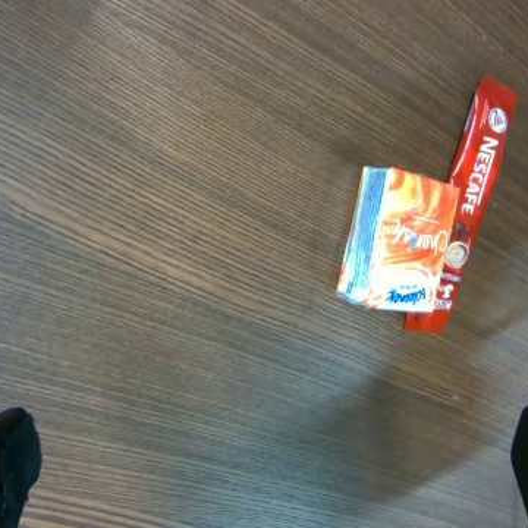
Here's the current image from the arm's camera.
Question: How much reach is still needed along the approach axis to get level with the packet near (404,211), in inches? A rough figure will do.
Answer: 6 in

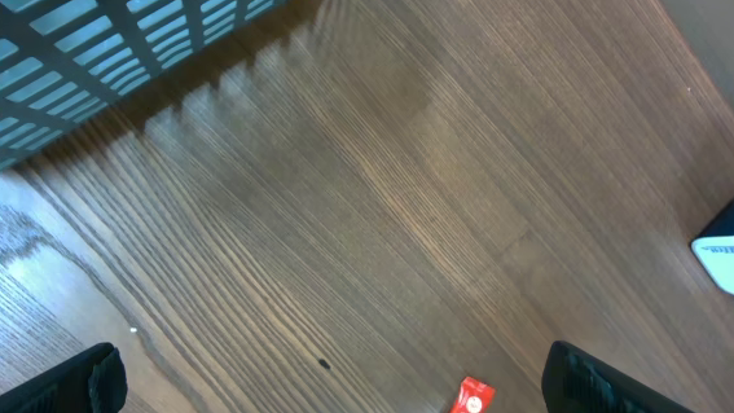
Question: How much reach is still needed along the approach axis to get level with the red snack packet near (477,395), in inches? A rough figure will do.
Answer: 9 in

